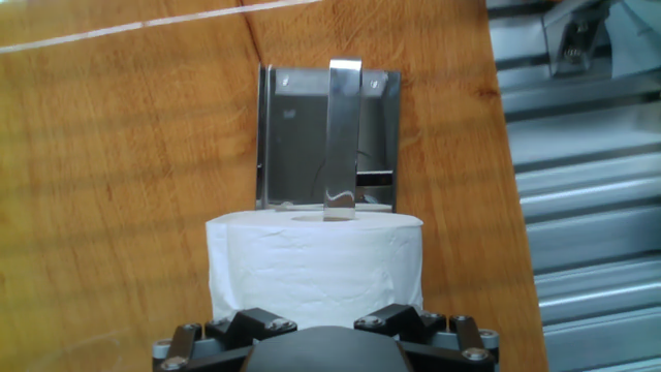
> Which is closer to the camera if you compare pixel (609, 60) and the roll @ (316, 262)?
It looks like the roll @ (316, 262) is nearer.
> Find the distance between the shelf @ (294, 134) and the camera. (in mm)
336 millimeters, roughly.
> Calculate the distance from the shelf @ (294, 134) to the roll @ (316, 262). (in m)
The distance is about 0.144 meters.
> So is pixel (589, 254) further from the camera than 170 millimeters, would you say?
Yep
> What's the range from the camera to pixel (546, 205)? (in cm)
The camera is 34.8 centimeters from pixel (546, 205).
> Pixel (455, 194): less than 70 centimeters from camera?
Yep
